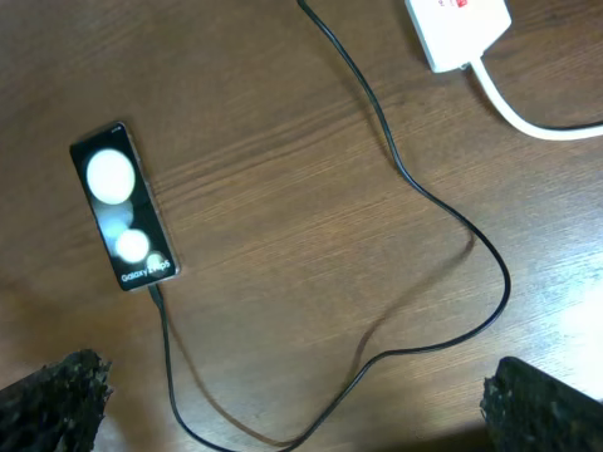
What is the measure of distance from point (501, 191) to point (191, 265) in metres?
0.303

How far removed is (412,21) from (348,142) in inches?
4.59

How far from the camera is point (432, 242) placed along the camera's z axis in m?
0.371

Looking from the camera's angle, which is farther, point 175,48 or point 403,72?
point 175,48

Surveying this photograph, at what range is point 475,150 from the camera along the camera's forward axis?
1.166ft

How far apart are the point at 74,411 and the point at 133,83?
0.395 metres

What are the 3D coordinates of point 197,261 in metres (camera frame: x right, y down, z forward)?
(-0.106, 0.037, 0.417)

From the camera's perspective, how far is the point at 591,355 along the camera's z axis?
35.6 cm

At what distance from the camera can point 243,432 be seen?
16.84 inches

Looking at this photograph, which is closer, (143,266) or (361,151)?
(361,151)

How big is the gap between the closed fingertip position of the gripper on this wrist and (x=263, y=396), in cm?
35.5

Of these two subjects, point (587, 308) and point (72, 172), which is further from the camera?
point (72, 172)

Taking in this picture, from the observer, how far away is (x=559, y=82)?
33.7 cm

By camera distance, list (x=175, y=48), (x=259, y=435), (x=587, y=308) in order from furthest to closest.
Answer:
(x=259, y=435) > (x=175, y=48) > (x=587, y=308)

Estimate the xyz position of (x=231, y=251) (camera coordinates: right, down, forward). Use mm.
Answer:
(-69, 26, 408)

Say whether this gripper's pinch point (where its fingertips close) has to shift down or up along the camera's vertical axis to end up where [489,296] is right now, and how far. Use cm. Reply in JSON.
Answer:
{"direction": "down", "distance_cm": 2.9}

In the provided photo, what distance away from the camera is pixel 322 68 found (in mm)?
373

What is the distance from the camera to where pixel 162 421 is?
44.5 cm

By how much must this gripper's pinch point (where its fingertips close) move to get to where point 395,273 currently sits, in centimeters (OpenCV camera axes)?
(8.8, 0.9, 28.5)

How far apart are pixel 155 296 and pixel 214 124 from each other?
18.9cm

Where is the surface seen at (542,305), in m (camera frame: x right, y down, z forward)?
(0.213, 0.071, 0.359)

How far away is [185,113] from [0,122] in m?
0.223

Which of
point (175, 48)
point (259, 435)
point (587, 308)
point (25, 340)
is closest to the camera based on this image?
point (587, 308)

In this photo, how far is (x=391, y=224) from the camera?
376 mm

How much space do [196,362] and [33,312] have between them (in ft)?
0.673

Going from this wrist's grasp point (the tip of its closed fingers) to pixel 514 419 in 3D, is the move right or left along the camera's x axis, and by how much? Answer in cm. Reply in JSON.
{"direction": "right", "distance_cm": 4.6}

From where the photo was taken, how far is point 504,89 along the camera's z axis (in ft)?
1.134
